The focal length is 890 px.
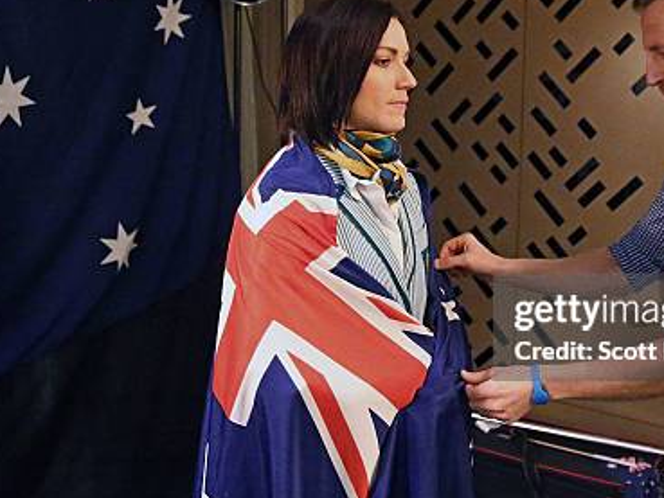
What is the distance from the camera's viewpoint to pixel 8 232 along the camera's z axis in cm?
244

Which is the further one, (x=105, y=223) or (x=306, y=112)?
(x=105, y=223)

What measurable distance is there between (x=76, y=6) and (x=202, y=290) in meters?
1.00

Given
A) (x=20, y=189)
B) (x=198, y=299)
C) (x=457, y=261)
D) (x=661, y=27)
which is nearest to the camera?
(x=661, y=27)

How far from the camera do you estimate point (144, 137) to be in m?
2.74

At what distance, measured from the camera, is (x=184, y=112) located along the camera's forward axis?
2850 millimetres

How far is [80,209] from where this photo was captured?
260 cm

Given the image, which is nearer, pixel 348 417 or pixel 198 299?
pixel 348 417

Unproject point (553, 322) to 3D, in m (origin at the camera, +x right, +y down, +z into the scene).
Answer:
(0.71, 0.24, 2.85)

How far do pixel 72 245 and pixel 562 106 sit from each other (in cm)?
166

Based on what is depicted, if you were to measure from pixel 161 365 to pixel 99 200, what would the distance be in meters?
0.63

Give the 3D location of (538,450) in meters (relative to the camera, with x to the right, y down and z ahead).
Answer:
(0.66, 0.64, 2.82)

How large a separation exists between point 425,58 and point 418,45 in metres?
0.06

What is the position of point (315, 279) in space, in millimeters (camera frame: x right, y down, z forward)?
(-27, 52, 1532)

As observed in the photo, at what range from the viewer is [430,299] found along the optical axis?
177cm

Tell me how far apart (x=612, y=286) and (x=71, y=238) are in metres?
1.50

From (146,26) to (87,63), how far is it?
0.24m

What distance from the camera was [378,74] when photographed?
5.22ft

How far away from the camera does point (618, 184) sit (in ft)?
9.56

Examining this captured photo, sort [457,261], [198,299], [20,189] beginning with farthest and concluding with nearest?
[198,299] → [20,189] → [457,261]

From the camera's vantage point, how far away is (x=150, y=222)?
281cm

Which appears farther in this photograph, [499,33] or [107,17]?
[499,33]

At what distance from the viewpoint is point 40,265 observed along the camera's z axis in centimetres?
253
